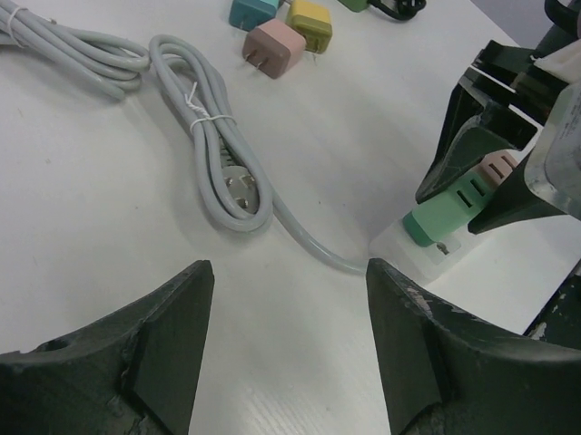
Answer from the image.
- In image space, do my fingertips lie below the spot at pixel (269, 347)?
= no
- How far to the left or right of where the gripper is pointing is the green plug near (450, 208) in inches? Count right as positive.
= 3.9
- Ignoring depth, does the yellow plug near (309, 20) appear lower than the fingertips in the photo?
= no
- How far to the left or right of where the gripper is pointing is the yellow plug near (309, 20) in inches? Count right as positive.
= 0.7
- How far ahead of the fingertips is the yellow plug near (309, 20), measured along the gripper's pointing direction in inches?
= 12.0
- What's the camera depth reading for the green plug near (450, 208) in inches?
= 9.5
